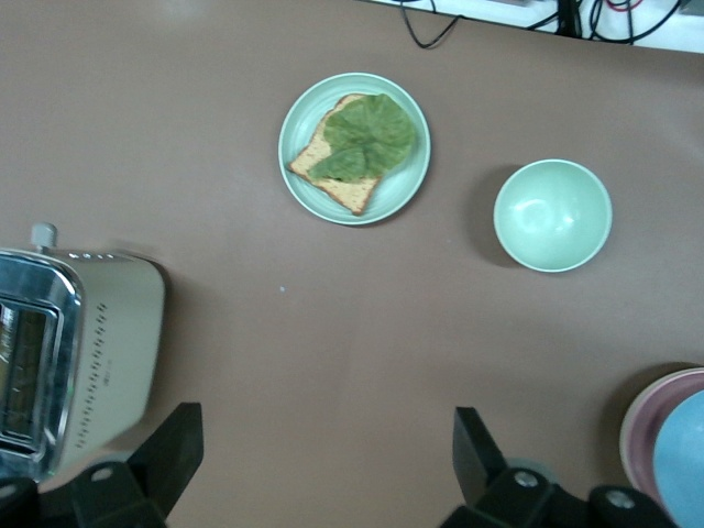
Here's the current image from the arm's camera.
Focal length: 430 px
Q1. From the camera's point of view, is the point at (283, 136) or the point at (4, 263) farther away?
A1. the point at (283, 136)

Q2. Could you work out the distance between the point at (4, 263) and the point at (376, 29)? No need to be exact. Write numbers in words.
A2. twenty-one inches

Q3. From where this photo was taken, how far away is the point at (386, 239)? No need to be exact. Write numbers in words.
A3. twenty-three inches

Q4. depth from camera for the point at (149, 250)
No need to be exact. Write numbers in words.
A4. twenty-four inches

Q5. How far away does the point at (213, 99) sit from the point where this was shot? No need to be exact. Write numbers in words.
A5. twenty-four inches

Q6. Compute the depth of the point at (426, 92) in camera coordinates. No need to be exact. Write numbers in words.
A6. twenty-two inches

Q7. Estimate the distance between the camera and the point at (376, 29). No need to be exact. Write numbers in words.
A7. twenty-three inches

